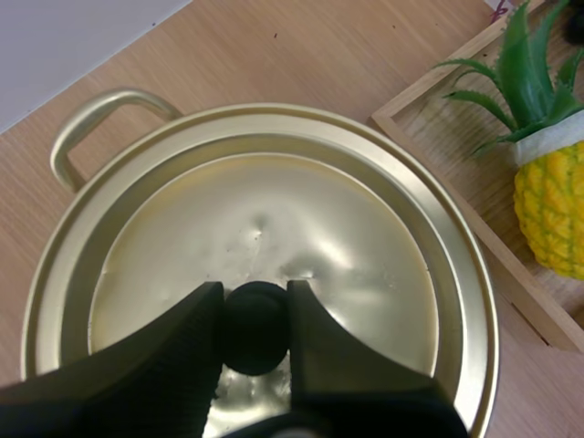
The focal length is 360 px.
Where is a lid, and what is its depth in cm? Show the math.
Pixel: (276, 193)
Endpoints: (59, 226), (489, 285)
Apparent size = sqrt((489 - 59)^2 + (285 - 226)^2) = 434 px
True size ≈ 16.8 cm
Depth = focal length * true size / apparent size = 360 * 16.8 / 434 = 13.9 cm
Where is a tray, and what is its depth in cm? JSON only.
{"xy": [439, 130], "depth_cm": 21.2}
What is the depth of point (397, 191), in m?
0.141
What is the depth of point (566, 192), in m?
0.152
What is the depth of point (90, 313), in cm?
14.0
